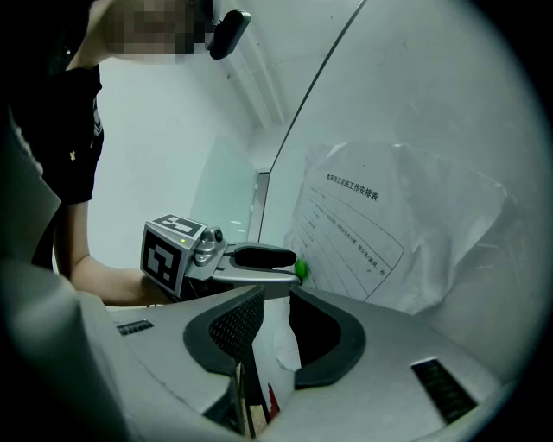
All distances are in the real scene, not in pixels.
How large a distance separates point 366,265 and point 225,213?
154.8cm

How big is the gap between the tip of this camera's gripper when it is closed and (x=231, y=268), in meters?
0.054

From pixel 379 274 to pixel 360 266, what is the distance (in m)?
0.017

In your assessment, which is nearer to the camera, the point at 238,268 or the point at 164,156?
the point at 238,268

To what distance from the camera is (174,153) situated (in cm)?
96.6

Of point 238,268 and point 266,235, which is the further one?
point 266,235

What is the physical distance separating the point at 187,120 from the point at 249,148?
4.216 ft

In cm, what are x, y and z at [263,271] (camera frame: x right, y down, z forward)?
(-1.5, 5.9, 14.1)

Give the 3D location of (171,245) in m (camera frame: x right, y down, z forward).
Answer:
(-0.095, 0.024, 0.098)

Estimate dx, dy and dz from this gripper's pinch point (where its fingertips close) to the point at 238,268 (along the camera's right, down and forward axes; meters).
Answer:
(-0.037, 0.003, 0.033)

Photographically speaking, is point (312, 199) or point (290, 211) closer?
point (312, 199)

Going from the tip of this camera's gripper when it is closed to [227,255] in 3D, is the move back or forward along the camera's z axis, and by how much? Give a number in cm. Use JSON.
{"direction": "forward", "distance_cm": 5.8}

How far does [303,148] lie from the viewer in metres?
0.264

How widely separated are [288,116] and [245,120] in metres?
0.830

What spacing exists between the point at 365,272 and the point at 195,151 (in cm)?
163.0

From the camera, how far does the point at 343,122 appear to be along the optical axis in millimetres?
131

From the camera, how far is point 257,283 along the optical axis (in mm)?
127

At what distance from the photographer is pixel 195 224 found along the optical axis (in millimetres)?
156

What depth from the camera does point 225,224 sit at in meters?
1.470

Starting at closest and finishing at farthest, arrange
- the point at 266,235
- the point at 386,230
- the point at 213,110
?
the point at 386,230 → the point at 266,235 → the point at 213,110

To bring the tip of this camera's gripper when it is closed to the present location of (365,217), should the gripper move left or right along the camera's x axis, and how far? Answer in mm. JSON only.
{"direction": "right", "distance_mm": 75}

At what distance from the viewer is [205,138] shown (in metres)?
1.271

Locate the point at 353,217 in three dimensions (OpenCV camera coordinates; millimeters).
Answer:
(65, -1, 101)

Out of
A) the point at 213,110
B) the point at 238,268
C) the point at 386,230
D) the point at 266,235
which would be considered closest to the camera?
the point at 386,230

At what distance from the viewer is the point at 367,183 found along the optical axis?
9.0 centimetres

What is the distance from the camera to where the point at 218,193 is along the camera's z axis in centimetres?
139.0

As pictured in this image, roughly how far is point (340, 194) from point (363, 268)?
7.3cm
